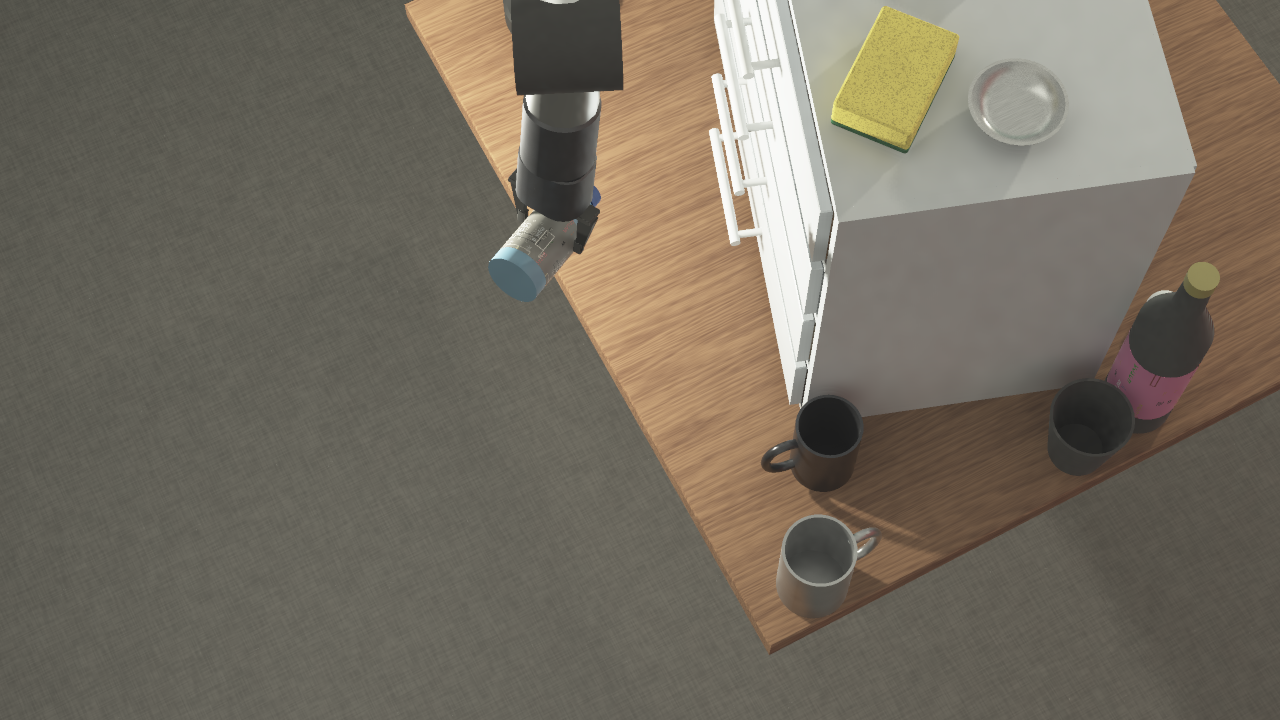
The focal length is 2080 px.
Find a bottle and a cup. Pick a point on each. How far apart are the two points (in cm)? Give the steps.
Bottle: pixel (534, 254), depth ≈ 184.3 cm
Cup: pixel (1088, 425), depth ≈ 219.4 cm
Difference in the image plane ≈ 58.8 cm
Depth difference = 219.4 − 184.3 = 35.1 cm
Distance = √(difference in the image plane² + depth difference²) = √(58.8² + 35.1²) = 68.5 cm
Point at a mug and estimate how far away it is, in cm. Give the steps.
Position in the image: (821, 444)
Edges: (800, 482), (836, 396)
Span in the image = √((836 − 800)² + (482 − 396)²) = 93 px
Physical span ≈ 10.1 cm
Distance from the camera = focal length × physical span ÷ span in the image = 2080 × 10.1 ÷ 93 = 225.9 cm
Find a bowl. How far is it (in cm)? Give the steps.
Position in the image: (1018, 102)
Edges: (968, 102), (1068, 102)
Span in the image = 1068 − 968 = 100 px
Physical span ≈ 8.6 cm
Distance from the camera = focal length × physical span ÷ span in the image = 2080 × 8.6 ÷ 100 = 178.9 cm
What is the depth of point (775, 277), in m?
2.165
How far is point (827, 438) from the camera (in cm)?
219.3
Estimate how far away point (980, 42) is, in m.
1.850
